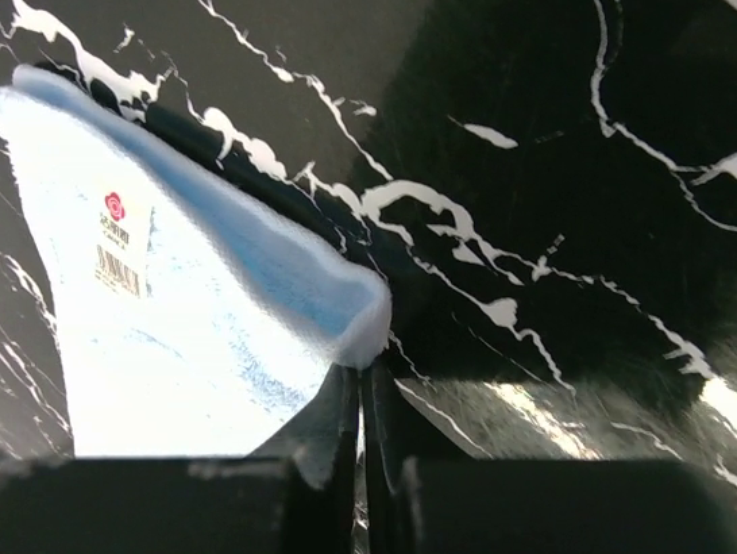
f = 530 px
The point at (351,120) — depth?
around 0.117m
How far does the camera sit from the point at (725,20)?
around 0.075m
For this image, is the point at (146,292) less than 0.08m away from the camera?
nope
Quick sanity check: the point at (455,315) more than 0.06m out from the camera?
yep
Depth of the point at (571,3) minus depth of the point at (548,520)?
around 0.053m
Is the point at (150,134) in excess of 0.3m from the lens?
nope
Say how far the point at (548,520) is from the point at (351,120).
around 0.099m
